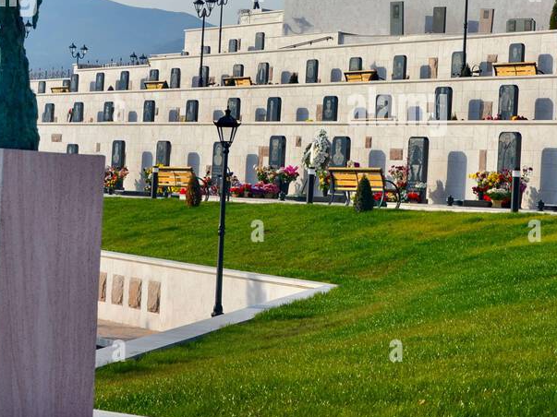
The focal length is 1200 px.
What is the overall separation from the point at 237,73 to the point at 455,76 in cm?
2034

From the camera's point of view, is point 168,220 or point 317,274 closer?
point 317,274

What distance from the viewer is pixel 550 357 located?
1274 cm

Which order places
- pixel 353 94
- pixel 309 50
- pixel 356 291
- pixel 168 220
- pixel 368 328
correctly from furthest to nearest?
pixel 309 50 → pixel 353 94 → pixel 168 220 → pixel 356 291 → pixel 368 328

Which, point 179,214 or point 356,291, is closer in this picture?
point 356,291

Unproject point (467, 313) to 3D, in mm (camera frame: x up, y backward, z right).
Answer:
(-1604, -18190, 2885)

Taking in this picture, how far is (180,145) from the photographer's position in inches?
2245

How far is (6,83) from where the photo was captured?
852 centimetres

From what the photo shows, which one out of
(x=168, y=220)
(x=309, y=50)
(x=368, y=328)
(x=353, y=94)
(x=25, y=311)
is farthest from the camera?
(x=309, y=50)

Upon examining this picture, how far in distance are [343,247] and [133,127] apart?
1163 inches

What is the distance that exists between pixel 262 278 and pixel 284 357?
10714 mm

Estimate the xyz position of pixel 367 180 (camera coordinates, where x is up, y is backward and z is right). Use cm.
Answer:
(88, -3744, 277)

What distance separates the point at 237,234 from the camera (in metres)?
37.2

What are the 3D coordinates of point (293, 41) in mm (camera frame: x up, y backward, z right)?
(10306, -74012, 905)

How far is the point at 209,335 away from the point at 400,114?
28275mm

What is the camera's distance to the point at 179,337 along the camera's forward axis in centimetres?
2206

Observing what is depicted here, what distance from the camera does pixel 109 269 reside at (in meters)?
34.7

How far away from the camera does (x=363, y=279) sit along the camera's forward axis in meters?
26.9

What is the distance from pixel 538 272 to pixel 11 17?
15.0 metres

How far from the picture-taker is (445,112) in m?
47.9

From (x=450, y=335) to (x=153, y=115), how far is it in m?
50.6

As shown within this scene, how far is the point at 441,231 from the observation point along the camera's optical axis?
1270 inches

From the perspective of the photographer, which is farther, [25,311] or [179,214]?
[179,214]
